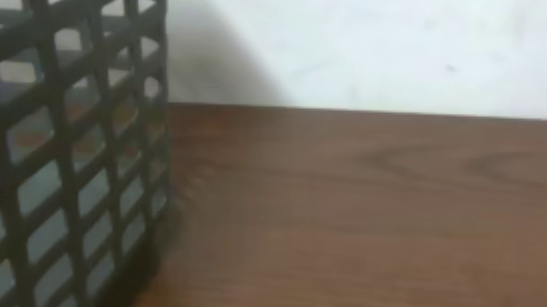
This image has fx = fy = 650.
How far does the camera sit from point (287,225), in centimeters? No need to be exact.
About 45 centimeters.
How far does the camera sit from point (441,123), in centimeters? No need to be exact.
About 59 centimeters.
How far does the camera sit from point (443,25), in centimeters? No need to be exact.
About 58 centimeters.
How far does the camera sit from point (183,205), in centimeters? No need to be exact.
About 49 centimeters.
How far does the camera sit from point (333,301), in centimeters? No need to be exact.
About 38 centimeters.
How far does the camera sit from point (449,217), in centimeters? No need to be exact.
About 45 centimeters.
